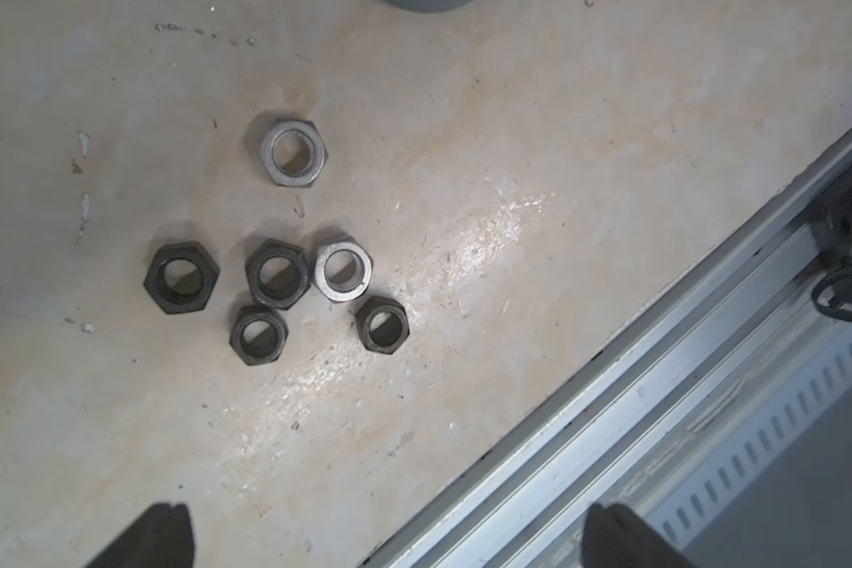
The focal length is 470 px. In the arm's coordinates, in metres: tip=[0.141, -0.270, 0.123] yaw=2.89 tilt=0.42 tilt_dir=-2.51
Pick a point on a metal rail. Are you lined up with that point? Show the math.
Metal rail: at (632, 409)
Spot straight below the gripper: (301, 335)
Offset right in the image ≈ 0.176 m
Offset up in the image ≈ -0.054 m
Image right, in the arm's axes = (cos(yaw), sin(yaw)) = (cos(2.89), sin(2.89)) = (-0.969, 0.249)
Image up, in the arm's axes = (-sin(yaw), cos(yaw)) = (-0.249, -0.969)
Move = offset right × image right + offset up × image up = 0.176 × (-0.969, 0.249) + (-0.054) × (-0.249, -0.969) = (-0.157, 0.096) m
Goal = tip + move = (0.141, -0.270) + (-0.157, 0.096) = (-0.016, -0.174) m
Distance to move = √((-0.157)² + 0.096²) = 0.184 m
Lined up (within 0.02 m)? 0.184 ≥ 0.02, so no
